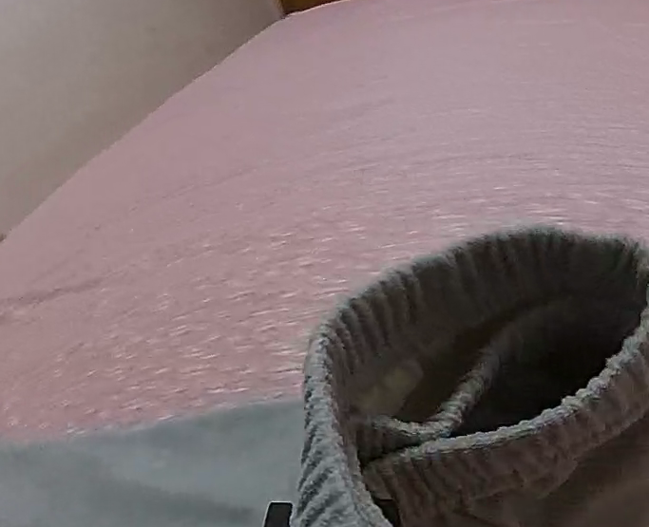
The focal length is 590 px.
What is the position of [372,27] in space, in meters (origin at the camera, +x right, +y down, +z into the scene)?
(0.088, -0.460, 1.066)

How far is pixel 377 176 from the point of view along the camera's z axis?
47.7 centimetres

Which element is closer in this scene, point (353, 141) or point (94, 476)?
point (94, 476)

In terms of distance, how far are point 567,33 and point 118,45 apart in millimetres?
2189

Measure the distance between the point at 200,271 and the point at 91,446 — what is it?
0.171 metres

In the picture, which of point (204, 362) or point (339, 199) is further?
point (339, 199)

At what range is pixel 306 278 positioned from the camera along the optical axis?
1.256 feet

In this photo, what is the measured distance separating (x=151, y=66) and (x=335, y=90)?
2075mm

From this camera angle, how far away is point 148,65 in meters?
2.510

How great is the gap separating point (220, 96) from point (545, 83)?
576 millimetres

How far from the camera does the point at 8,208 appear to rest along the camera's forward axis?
1.801 metres

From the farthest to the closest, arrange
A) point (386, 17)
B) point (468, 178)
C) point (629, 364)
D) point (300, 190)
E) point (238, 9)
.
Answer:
point (238, 9) > point (386, 17) > point (300, 190) > point (468, 178) > point (629, 364)

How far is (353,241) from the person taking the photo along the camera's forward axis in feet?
1.325

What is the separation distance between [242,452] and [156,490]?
0.162 feet

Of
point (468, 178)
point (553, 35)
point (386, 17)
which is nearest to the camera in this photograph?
point (468, 178)

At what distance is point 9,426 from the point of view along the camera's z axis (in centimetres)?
36.5

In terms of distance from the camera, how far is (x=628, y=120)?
1.425 ft

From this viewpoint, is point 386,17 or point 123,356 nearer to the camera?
point 123,356

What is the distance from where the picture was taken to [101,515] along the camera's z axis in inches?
10.36

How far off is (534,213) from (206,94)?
80.9cm

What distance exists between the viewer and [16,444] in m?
0.340

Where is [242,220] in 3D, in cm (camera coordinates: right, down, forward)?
(-6.9, -3.7, 49.4)

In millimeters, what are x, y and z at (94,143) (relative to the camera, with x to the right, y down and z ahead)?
(-895, -497, 2163)
